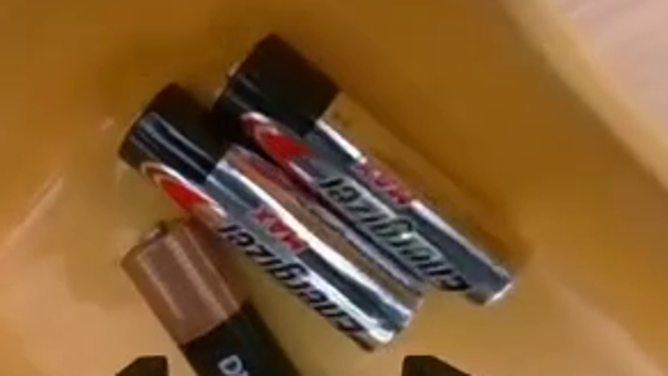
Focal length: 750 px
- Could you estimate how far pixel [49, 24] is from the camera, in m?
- 0.113 meters
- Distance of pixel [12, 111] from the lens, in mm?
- 116 millimeters
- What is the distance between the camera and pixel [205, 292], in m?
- 0.116 meters
